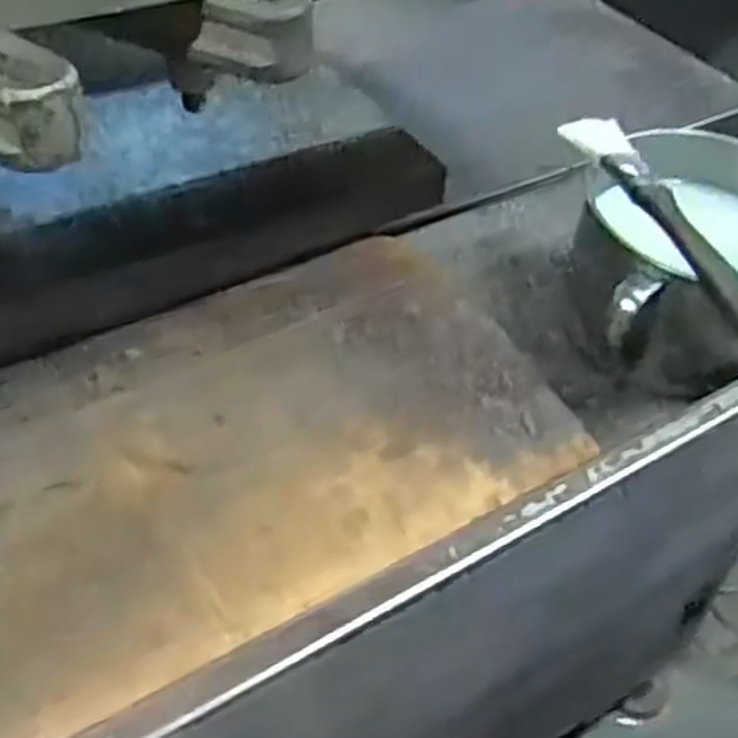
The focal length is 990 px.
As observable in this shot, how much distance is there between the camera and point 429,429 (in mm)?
467

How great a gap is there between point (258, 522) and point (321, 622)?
0.194 feet

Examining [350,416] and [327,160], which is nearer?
[350,416]

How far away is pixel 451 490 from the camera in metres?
0.453

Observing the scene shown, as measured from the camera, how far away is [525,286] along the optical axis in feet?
1.891

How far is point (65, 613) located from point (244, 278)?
209 mm

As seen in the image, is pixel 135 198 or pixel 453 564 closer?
pixel 453 564

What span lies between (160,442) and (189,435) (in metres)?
0.013

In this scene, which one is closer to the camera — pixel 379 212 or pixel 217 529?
pixel 217 529

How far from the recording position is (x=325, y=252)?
0.550 meters

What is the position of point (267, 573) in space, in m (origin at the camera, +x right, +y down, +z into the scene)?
(-0.042, 0.085, 0.412)

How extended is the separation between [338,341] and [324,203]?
0.297 ft

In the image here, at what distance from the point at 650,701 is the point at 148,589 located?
1112mm

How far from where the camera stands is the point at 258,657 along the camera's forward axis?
0.376 m

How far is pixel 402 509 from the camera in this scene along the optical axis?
44.3 centimetres

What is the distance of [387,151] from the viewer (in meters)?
0.563

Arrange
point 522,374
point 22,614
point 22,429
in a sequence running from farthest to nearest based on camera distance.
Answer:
1. point 522,374
2. point 22,429
3. point 22,614

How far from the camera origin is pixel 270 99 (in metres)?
0.617

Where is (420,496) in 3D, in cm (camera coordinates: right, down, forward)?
(2.3, 5.8, 44.9)

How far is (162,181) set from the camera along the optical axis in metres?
0.548

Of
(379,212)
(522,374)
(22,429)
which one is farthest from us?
(379,212)

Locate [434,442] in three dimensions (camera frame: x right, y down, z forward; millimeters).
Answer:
(31, 34, 464)

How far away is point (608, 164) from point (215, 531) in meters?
0.275
